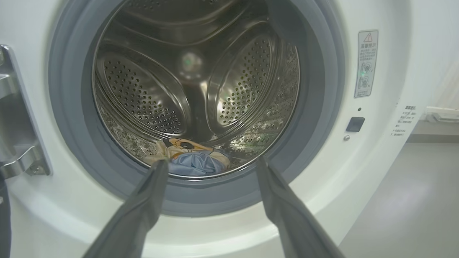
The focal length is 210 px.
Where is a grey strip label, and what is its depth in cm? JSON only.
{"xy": [367, 63], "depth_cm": 23.3}
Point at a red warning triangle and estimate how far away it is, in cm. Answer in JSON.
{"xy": [368, 37], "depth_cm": 21.7}
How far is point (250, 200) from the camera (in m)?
0.32
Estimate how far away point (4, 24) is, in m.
0.15
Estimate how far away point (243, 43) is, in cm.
48.2
